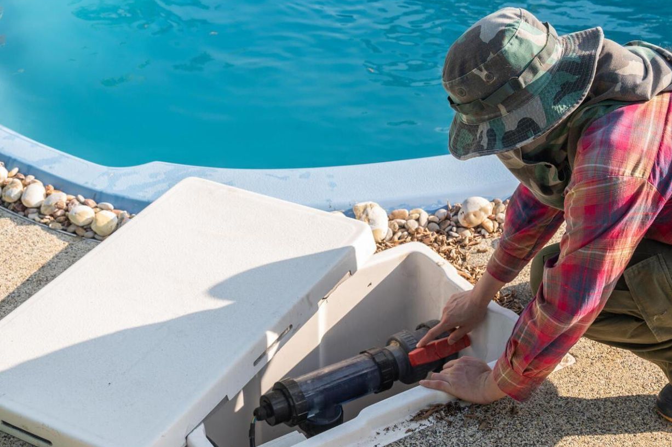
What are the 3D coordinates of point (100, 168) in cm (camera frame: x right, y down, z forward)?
(-88, -21, 324)

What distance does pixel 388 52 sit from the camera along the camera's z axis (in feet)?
17.8

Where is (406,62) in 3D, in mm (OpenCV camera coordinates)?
(448, -1022, 5344)

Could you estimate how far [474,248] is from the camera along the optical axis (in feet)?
9.43

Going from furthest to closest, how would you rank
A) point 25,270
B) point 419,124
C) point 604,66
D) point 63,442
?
point 419,124 > point 25,270 > point 63,442 > point 604,66

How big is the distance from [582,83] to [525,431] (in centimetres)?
92

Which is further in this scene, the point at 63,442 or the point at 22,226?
the point at 22,226

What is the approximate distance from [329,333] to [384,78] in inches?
119

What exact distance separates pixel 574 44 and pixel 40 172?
224 centimetres

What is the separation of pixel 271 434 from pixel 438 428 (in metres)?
0.64

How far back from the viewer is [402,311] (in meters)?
2.64

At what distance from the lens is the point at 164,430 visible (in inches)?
73.1

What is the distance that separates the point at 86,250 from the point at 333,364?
1.03m

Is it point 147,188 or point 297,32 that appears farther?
point 297,32

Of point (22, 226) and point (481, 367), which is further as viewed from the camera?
point (22, 226)

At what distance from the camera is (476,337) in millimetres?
2324

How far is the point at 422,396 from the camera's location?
6.76 feet

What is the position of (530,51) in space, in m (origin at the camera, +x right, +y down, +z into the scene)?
(0.36, -0.32, 1.55)

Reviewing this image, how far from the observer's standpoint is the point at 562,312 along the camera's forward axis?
1.67 metres

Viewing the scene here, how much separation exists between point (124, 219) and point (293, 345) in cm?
98

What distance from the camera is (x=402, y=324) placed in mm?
2664

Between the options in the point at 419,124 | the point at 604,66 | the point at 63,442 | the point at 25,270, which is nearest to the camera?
the point at 604,66

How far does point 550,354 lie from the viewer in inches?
68.5
